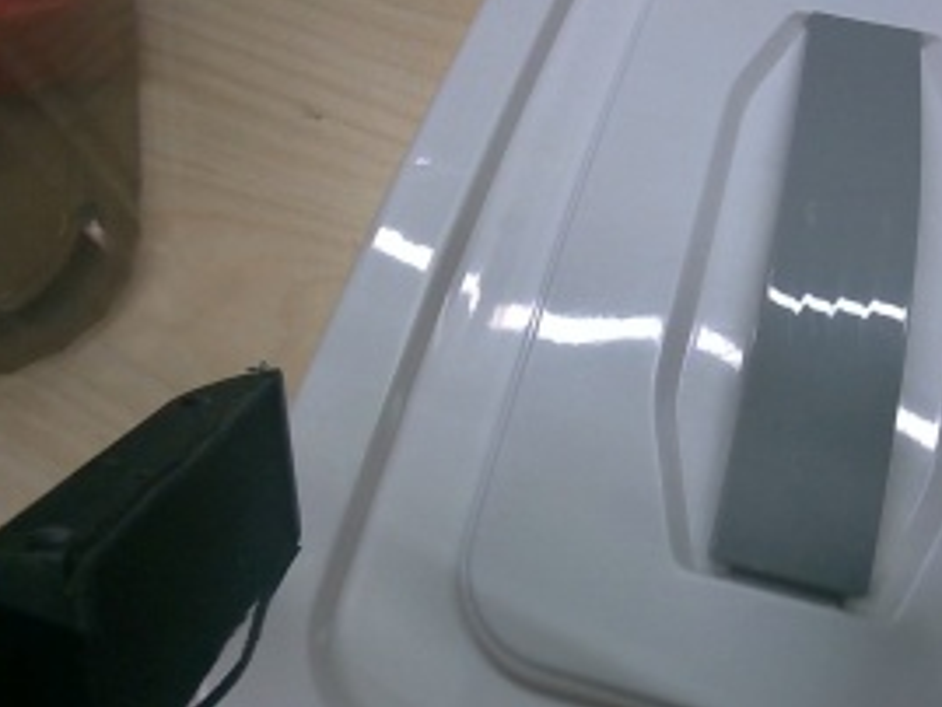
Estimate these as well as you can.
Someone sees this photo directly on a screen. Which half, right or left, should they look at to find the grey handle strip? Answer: right
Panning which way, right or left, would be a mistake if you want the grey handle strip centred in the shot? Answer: left
